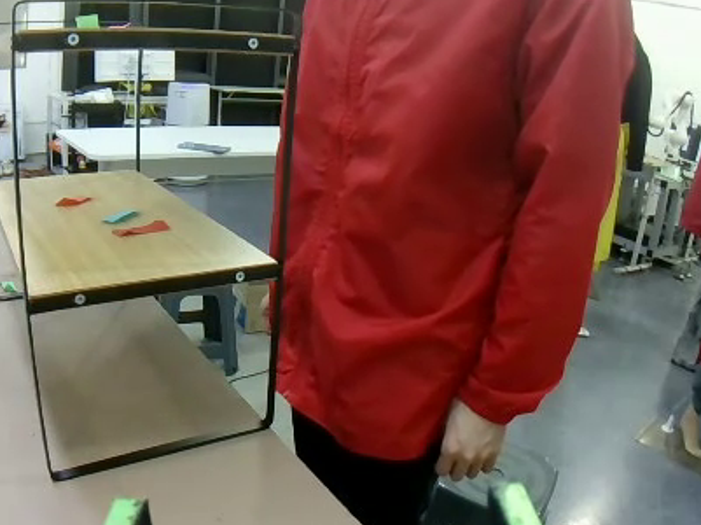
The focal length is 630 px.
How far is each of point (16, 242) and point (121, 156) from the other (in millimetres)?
1395

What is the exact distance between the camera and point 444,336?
0.591 m

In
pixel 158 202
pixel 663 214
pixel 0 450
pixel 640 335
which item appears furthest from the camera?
pixel 663 214

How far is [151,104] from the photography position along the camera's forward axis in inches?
213.98

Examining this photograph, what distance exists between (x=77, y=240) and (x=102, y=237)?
23 millimetres

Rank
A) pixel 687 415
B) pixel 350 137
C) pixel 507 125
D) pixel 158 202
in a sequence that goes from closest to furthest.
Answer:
pixel 507 125, pixel 350 137, pixel 158 202, pixel 687 415

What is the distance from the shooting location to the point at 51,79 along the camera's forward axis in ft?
17.218

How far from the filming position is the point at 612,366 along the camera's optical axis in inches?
106.66

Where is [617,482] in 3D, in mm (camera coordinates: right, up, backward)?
(908, -705, -1880)

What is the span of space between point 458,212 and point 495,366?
14.4 centimetres

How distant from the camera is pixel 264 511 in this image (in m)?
0.456

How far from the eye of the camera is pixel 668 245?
463.6cm

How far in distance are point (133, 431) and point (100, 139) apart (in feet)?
5.794

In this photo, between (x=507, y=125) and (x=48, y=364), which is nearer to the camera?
(x=507, y=125)

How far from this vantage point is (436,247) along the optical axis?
581 millimetres

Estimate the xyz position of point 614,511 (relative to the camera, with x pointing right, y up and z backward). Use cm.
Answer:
(83.3, -74.3, -172.1)

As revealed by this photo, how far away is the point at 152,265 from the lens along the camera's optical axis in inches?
18.80

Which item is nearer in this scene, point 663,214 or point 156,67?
point 663,214

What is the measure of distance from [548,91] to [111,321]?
562mm

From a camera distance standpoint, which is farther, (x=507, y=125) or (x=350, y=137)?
(x=350, y=137)

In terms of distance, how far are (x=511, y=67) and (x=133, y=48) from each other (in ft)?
1.057

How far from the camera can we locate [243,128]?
2583 millimetres

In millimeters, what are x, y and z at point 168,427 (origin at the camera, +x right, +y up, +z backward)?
(-166, -150, -544)
